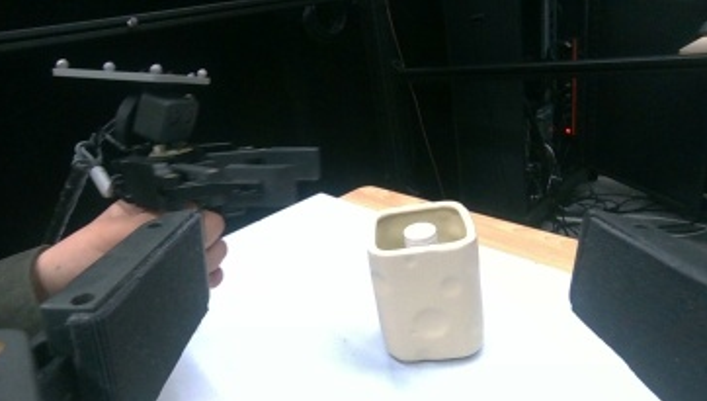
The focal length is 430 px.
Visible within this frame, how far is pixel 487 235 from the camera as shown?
55.6 cm

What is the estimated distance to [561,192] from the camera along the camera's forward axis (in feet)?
6.36

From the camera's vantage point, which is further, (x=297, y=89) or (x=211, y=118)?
(x=297, y=89)

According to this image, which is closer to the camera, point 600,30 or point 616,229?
point 616,229

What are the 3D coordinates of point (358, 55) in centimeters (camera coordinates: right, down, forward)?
(1.6, -51.5, 151.5)

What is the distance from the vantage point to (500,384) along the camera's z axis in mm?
316

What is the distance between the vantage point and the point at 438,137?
171.0 centimetres

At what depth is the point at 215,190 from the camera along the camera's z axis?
0.25m

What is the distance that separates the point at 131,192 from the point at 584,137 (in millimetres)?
2203

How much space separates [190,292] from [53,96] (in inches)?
43.81

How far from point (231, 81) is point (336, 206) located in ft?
2.36

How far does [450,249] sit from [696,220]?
5.926 ft

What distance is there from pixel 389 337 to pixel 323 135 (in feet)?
3.91

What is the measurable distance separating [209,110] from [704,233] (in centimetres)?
177.7

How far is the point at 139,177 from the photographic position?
0.27m

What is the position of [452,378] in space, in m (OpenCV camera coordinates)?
(0.076, 0.137, 0.328)

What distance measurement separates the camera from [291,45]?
1.34 metres

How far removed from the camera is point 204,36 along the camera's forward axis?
116.0cm

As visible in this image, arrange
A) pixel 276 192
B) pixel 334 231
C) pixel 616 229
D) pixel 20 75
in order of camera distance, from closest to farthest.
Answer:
1. pixel 616 229
2. pixel 276 192
3. pixel 334 231
4. pixel 20 75

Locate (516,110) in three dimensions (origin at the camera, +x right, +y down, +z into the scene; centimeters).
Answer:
(60.4, -33.3, 158.9)

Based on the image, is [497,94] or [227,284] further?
[497,94]

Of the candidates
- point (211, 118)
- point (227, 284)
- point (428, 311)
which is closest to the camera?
point (428, 311)

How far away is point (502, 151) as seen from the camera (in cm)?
167.4
